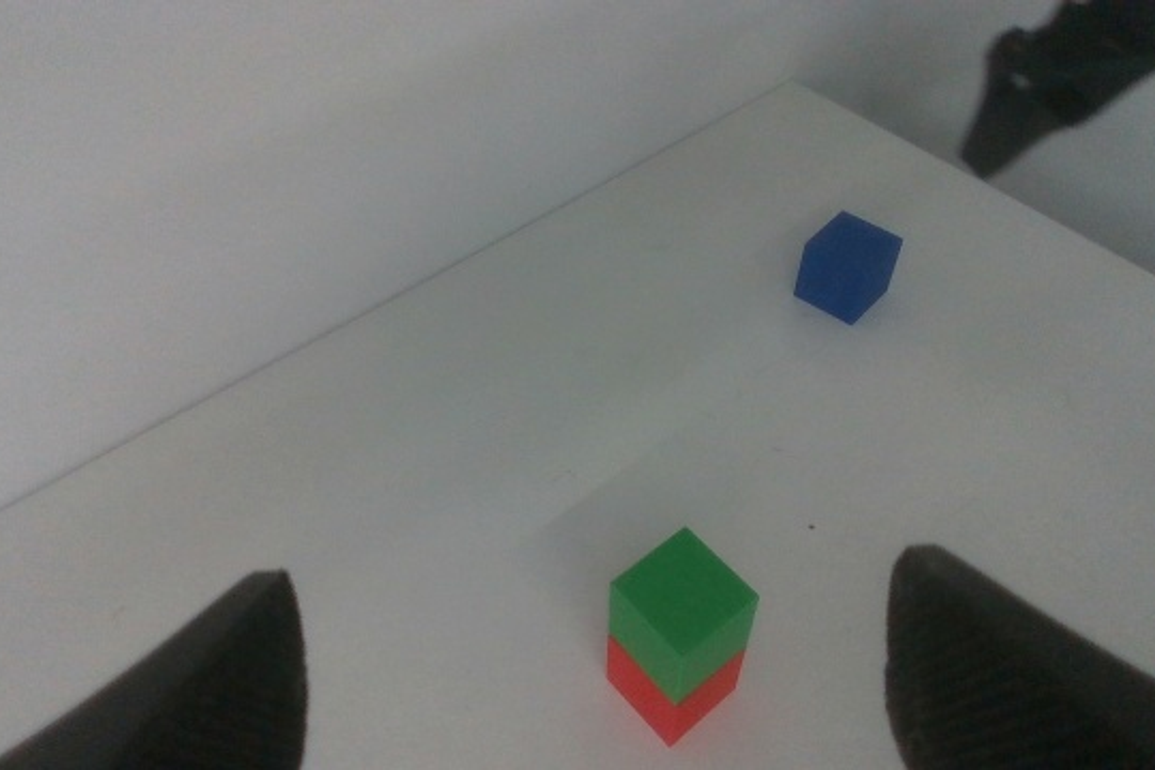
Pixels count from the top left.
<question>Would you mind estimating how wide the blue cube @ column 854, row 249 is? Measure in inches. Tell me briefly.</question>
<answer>About 2.5 inches, judging by the image.</answer>
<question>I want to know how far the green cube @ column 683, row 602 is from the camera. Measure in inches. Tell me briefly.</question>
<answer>Depth: 17.2 inches.</answer>
